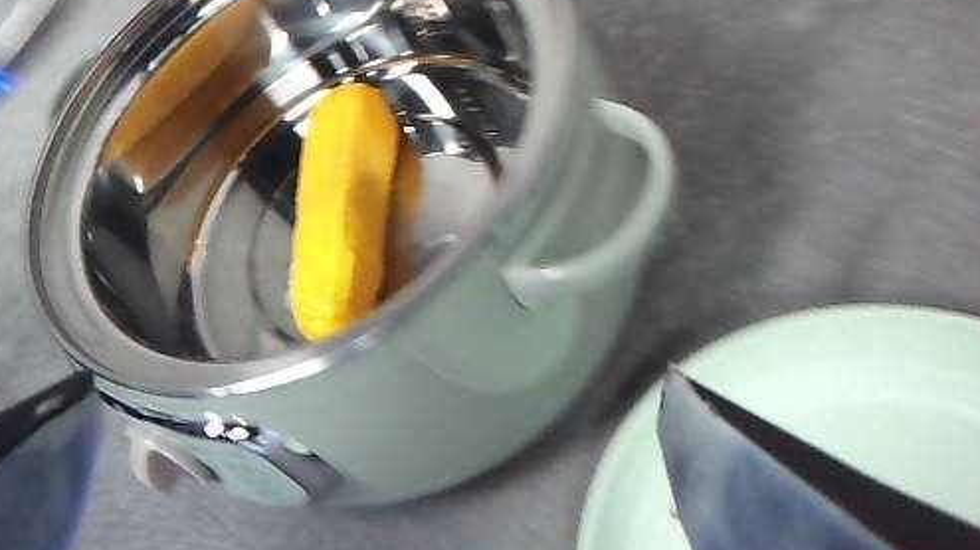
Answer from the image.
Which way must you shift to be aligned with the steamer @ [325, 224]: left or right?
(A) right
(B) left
B
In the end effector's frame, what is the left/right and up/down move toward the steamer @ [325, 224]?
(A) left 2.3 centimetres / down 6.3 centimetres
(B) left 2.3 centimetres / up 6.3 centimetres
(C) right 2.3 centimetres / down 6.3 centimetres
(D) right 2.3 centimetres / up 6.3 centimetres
A
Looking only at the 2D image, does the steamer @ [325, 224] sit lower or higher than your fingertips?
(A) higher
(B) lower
A
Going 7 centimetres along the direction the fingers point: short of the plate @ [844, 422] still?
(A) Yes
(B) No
A
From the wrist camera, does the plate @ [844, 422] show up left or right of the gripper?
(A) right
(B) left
A
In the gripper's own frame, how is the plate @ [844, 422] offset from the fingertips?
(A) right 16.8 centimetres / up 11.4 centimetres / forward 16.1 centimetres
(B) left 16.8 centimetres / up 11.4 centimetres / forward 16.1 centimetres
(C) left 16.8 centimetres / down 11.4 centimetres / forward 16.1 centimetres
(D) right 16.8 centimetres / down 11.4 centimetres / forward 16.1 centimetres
D
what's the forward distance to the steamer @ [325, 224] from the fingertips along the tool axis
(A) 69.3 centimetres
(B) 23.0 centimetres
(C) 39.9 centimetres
B
